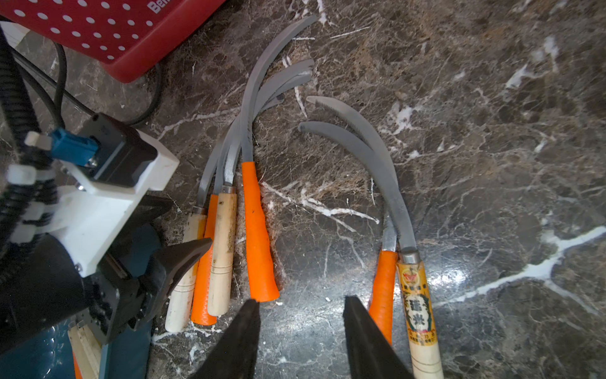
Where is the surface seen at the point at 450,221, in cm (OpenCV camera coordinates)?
(13.4, 2.8, 19.1)

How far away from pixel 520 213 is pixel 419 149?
0.092 meters

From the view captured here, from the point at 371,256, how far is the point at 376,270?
0.014 m

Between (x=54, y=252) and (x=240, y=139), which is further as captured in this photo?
(x=240, y=139)

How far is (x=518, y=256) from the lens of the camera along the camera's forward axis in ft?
0.580

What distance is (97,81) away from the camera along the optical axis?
0.332 metres

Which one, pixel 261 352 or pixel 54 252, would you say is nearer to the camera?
pixel 54 252

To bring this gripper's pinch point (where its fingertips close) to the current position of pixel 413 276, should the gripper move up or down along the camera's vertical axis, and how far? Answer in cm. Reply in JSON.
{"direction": "down", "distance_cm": 2.0}

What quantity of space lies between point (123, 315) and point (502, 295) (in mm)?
303

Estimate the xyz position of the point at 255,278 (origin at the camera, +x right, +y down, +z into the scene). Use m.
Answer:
(-0.051, 0.091, 0.230)

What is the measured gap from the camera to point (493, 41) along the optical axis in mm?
181

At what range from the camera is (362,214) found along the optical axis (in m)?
0.214

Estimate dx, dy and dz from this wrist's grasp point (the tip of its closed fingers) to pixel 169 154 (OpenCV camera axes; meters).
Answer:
(-0.096, -0.073, 0.057)

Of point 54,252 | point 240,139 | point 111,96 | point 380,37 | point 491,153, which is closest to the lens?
point 54,252

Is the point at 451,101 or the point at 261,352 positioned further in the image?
the point at 261,352

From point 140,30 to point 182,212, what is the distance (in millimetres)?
203

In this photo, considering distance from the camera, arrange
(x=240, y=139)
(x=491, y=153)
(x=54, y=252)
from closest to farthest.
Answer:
(x=54, y=252), (x=491, y=153), (x=240, y=139)

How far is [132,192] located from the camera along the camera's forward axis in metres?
0.140

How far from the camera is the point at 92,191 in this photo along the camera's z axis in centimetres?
12.4

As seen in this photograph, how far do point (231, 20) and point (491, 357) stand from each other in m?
0.421

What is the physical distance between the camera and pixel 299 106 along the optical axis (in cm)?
23.3

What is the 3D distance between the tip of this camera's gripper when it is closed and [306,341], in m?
0.174

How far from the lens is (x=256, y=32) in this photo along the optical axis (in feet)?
0.817

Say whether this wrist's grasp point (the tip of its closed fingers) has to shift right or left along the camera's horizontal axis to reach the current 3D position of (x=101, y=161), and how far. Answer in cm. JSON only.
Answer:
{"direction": "left", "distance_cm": 12.0}

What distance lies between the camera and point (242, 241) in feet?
0.841

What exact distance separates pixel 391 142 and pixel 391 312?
14.9 cm

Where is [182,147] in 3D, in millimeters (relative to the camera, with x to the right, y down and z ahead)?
(-160, -51, 283)
